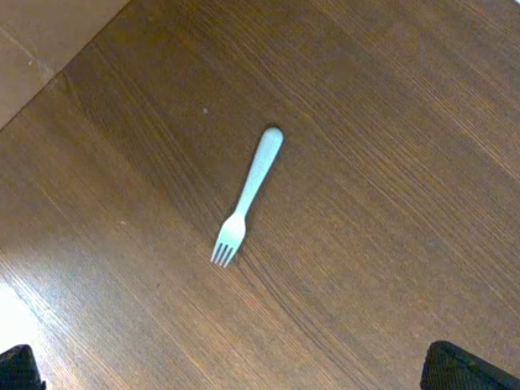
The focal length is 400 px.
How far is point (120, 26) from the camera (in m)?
0.480
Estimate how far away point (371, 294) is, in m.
0.419
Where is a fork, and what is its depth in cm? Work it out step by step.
Position in the image: (232, 228)
Edge pixels: (218, 265), (278, 128)
Span in the image = √((278 − 218)² + (265 − 128)²) = 150 px
True span ≈ 16.4 cm
Distance from the camera = focal length × true span / span in the image = 400 × 16.4 / 150 = 43.7 cm
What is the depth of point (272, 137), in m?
0.443
